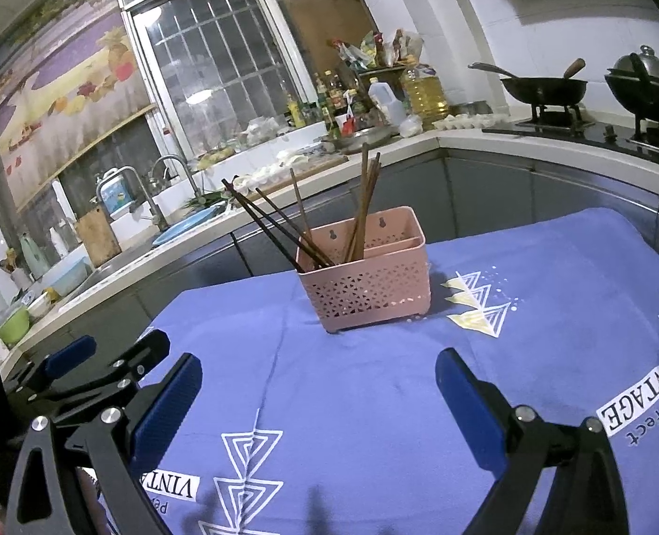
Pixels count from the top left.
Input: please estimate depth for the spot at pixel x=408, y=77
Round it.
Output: It's about 40 inches away.
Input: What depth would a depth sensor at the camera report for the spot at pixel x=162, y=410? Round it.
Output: It's roughly 3 inches from the lens.
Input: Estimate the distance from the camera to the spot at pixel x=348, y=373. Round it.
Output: It's roughly 13 inches from the lens.
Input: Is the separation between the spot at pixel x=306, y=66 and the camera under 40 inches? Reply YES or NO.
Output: NO
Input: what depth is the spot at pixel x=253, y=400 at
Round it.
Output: Depth: 13 inches.
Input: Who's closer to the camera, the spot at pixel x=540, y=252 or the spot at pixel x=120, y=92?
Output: Going with the spot at pixel x=540, y=252.
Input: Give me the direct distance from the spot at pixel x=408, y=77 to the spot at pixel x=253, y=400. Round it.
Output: Just about 49 inches.
